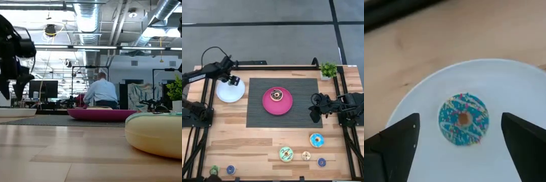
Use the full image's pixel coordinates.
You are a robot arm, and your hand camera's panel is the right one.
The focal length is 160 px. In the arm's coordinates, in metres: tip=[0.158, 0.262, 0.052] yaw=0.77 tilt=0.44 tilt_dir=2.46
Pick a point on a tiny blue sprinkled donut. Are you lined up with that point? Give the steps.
Tiny blue sprinkled donut: pixel (463, 119)
Spot straight below the gripper: (461, 118)
Error right in the picture ≈ 0.002 m
Error up in the picture ≈ -0.001 m
Picture right, in the arm's axes = (cos(yaw), sin(yaw)) = (cos(0.77), sin(0.77)) = (0.718, 0.696)
Picture up, in the arm's axes = (-sin(yaw), cos(yaw)) = (-0.696, 0.718)
Move = error right * picture right + error up * picture up = 0.002 * (0.718, 0.696) + (-0.001) * (-0.696, 0.718) = (0.002, 0.001) m
New position = tip + move = (0.158, 0.262) + (0.002, 0.001) = (0.160, 0.263) m
Distance to move = sqrt(0.002^2 + 0.001^2) = 0.002 m
Lined up (within 0.02 m)? 0.002 < 0.02, so yes
